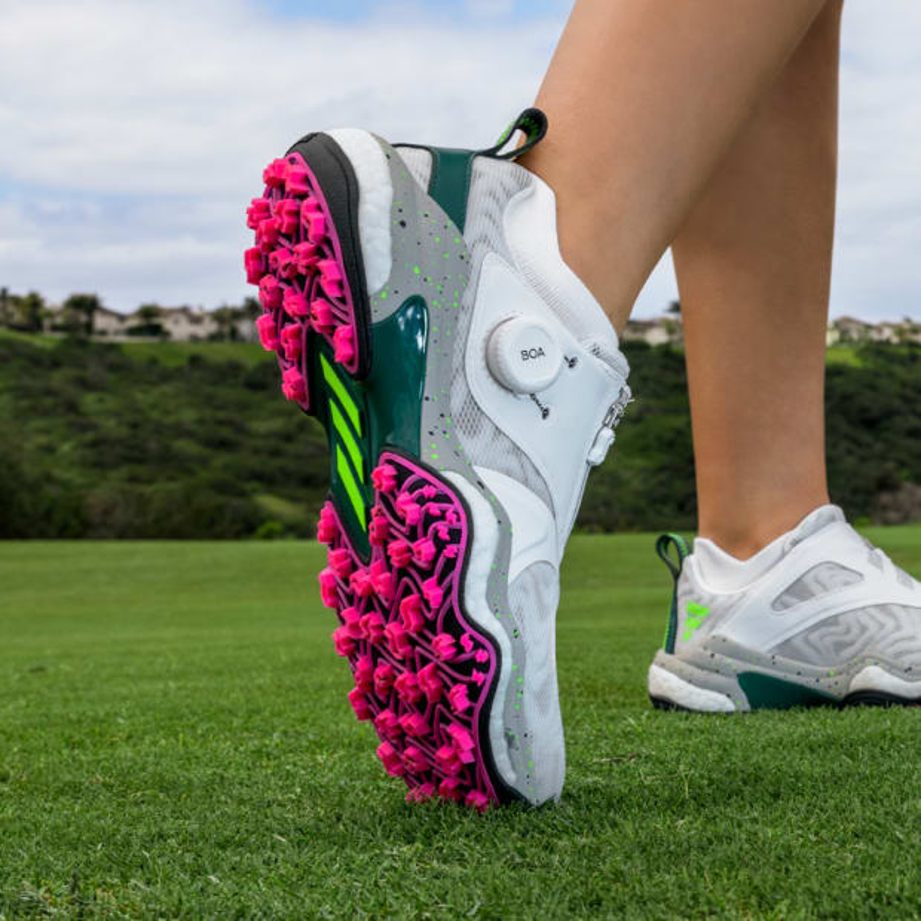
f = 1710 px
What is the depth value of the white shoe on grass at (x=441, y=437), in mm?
About 615 mm

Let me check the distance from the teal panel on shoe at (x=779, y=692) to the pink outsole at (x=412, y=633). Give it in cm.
About 34 cm

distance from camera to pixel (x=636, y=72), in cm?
About 65 cm

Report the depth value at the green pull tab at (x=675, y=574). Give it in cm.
About 93 cm

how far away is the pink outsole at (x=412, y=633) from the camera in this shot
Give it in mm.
About 593 mm

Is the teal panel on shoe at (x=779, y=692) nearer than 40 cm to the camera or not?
No

